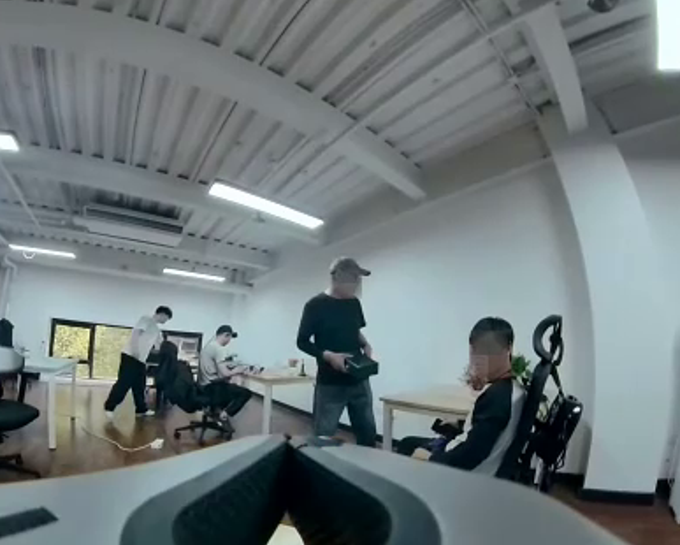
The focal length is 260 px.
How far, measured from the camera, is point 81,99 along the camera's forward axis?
133.3 centimetres

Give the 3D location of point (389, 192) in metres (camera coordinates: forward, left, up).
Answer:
(2.990, -0.554, 0.887)

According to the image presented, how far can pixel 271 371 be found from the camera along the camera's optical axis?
281.4cm

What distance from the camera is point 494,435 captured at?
2.574ft

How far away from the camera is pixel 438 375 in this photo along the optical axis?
2298mm

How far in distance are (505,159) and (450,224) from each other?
0.73 metres

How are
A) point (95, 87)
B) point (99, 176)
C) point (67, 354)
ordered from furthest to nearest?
point (67, 354)
point (99, 176)
point (95, 87)

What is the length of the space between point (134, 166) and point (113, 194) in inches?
31.06

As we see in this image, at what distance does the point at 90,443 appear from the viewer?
139.8 cm

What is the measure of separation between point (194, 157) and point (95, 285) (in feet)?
11.46

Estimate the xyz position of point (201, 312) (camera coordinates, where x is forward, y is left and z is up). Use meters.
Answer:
(4.733, 2.712, -0.742)

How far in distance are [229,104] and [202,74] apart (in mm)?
533

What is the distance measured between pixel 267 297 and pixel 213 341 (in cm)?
216.1

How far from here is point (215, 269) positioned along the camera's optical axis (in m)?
4.89

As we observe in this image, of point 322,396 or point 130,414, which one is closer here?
point 322,396

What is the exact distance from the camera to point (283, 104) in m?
1.60

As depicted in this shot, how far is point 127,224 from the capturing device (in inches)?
105.49

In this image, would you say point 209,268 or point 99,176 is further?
point 209,268

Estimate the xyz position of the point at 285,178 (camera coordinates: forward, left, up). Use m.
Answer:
(2.782, 0.557, 1.018)

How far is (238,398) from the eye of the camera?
8.006 feet

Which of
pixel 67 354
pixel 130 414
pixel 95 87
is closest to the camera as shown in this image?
pixel 95 87

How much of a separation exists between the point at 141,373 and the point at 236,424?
1.35 metres

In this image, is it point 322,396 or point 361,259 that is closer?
point 322,396
